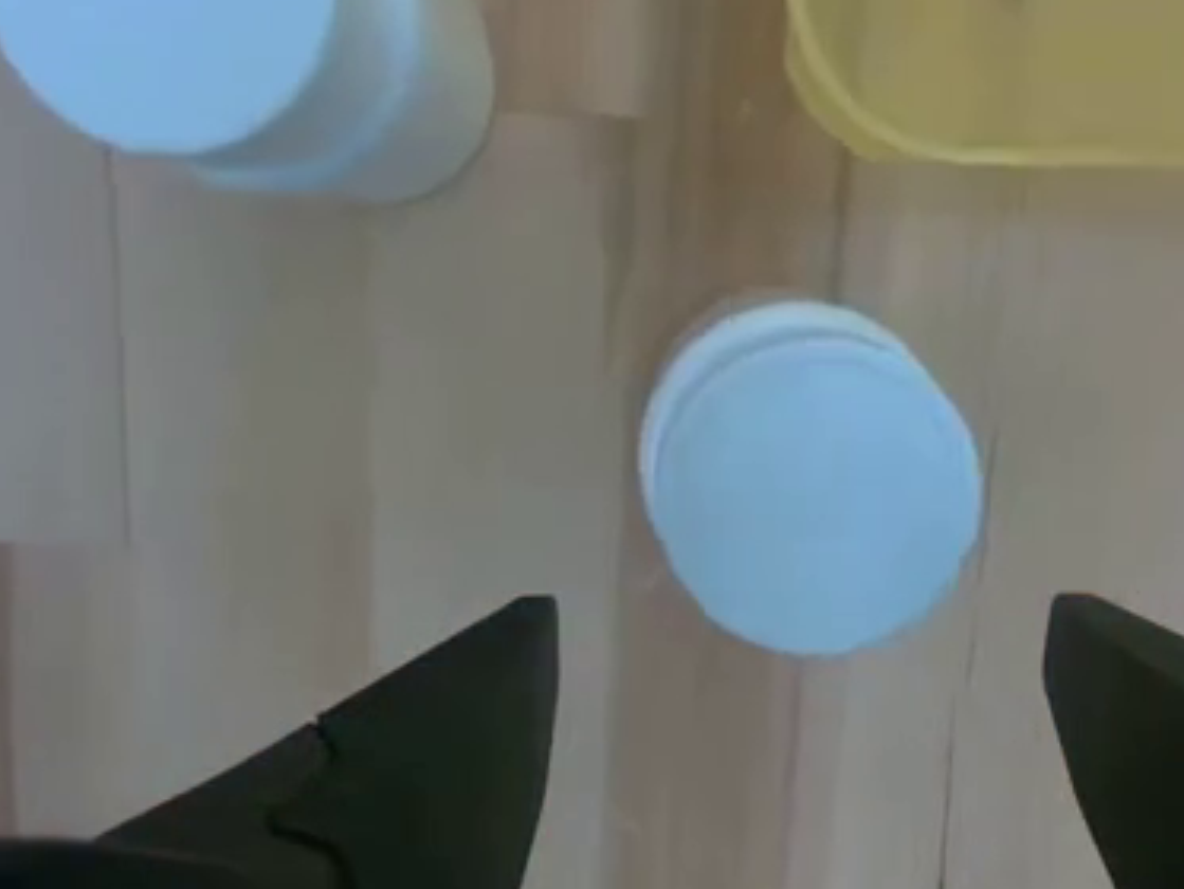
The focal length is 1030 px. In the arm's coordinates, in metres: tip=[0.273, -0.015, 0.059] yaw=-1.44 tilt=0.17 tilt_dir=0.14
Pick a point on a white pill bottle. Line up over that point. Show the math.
White pill bottle: at (230, 20)
Where the gripper would land: (804, 621)
Offset right in the picture ≈ -0.058 m
Offset up in the picture ≈ 0.062 m
Picture right, in the arm's axes = (cos(yaw), sin(yaw)) = (cos(-1.44), sin(-1.44)) = (0.130, -0.991)
Picture up, in the arm's axes = (-sin(yaw), cos(yaw)) = (0.991, 0.130)
Move = offset right * picture right + offset up * picture up = -0.058 * (0.130, -0.991) + 0.062 * (0.991, 0.130) = (0.054, 0.066) m
Target = tip + move = (0.273, -0.015) + (0.054, 0.066) = (0.327, 0.051) m
Distance to move = sqrt(0.054^2 + 0.066^2) = 0.085 m
Lined up already (within 0.02 m)? 0.085 >= 0.02, so no
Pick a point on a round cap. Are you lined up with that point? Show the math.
Round cap: at (807, 439)
Where the gripper would land: (804, 621)
Offset right in the picture ≈ 0.000 m
Offset up in the picture ≈ 0.020 m
Picture right, in the arm's axes = (cos(yaw), sin(yaw)) = (cos(-1.44), sin(-1.44)) = (0.130, -0.991)
Picture up, in the arm's axes = (-sin(yaw), cos(yaw)) = (0.991, 0.130)
Move = offset right * picture right + offset up * picture up = 0.000 * (0.130, -0.991) + 0.020 * (0.991, 0.130) = (0.020, 0.003) m
Target = tip + move = (0.273, -0.015) + (0.020, 0.003) = (0.293, -0.012) m
Distance to move = sqrt(0.020^2 + 0.003^2) = 0.02022 m
Lined up (within 0.02 m)? 0.02022 >= 0.02, so no
